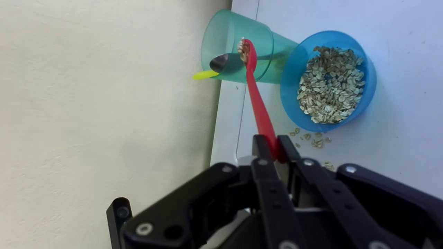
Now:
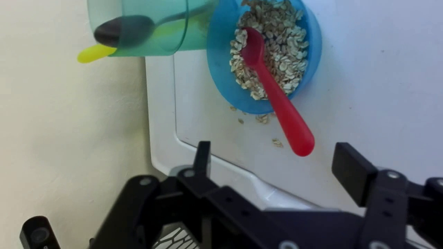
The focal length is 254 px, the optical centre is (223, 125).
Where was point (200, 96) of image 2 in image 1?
hidden
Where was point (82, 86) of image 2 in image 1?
[168, 106]
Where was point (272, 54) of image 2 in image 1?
[333, 88]
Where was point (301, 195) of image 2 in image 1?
hidden
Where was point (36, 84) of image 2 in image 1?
[137, 100]
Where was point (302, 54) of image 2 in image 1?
[359, 90]
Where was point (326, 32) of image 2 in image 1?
[380, 75]
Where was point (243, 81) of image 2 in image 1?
[305, 108]
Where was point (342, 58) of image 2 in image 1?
[393, 96]
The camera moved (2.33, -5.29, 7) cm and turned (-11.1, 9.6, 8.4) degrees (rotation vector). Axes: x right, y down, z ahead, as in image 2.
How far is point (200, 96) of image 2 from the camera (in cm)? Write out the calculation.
Same point in image 1: hidden, so can't triangulate
Estimated depth ≈ 36.9 cm
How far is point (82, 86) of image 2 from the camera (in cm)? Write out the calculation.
Same point in image 1: (168, 106)
Lens distortion: small
Without the rotation = (168, 106) rotated by (11.1, -9.6, -8.4) degrees = (112, 65)
Shift in x = 112 - 82 = 30 px
Pixels from centre = 112 - 223 = -111 px
Depth = (focal length · move right - pixels from centre · move ahead) / shift = (254 · 2.33 - (-111) · 7) / 30 = (591.82 - (-777)) / 30 = 1368.82 / 30 = 45.6 cm
